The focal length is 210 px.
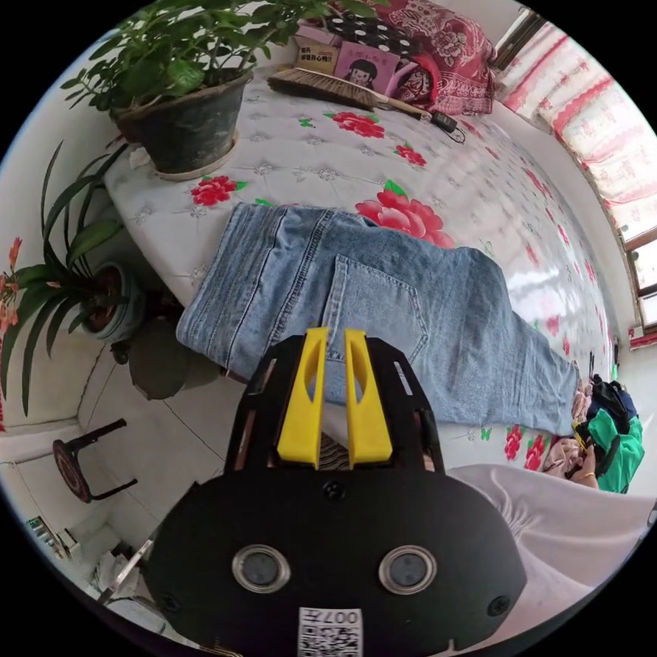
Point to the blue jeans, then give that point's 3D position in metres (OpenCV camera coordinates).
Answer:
[366,310], at (0.059, -0.029, 0.315)

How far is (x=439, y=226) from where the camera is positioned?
1.439 ft

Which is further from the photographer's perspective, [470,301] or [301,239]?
[470,301]

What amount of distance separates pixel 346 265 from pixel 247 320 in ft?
0.556

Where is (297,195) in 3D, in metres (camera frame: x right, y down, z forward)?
(-0.068, -0.278, 0.384)

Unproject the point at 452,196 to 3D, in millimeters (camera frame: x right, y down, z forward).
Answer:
(369, -401, 483)

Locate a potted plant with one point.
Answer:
[189, 110]

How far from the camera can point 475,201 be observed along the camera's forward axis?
0.510 meters

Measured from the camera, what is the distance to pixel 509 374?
388mm

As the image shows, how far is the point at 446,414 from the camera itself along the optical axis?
329 mm

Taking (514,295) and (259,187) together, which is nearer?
(259,187)

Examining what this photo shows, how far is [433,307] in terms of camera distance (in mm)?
362

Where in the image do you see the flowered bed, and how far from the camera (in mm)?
(315, 169), 405 mm

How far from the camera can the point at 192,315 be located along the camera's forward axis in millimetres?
266

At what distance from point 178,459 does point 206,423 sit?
0.397m

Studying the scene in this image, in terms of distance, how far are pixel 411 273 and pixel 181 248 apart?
0.430m

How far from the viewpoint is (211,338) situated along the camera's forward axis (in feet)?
0.857

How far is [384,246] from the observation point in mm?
332

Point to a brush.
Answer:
[329,88]

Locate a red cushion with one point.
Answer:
(440,51)

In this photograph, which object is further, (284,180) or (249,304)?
(284,180)

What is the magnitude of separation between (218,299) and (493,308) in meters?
0.524
